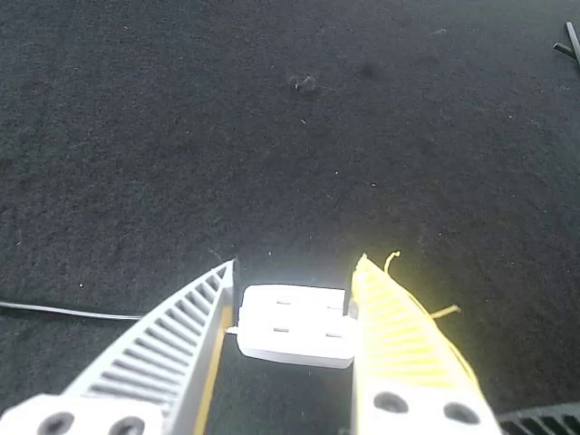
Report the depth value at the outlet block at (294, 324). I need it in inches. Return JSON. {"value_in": 6.8}
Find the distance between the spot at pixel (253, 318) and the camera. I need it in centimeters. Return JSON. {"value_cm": 17.5}
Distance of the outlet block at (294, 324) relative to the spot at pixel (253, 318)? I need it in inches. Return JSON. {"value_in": 0.7}
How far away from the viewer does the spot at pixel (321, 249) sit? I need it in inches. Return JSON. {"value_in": 8.6}
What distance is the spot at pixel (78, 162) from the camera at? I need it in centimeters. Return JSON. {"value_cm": 23.4}
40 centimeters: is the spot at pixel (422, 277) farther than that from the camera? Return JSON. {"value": false}
